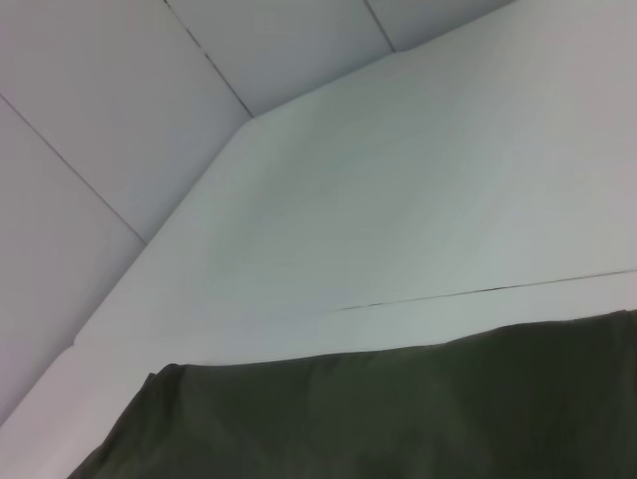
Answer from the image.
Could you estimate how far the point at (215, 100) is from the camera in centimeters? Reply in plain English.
The camera is 124.1 cm from the point at (215, 100).

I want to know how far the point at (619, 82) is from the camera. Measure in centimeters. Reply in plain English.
The point at (619, 82) sits about 57.5 cm away.

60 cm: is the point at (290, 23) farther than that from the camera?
Yes.

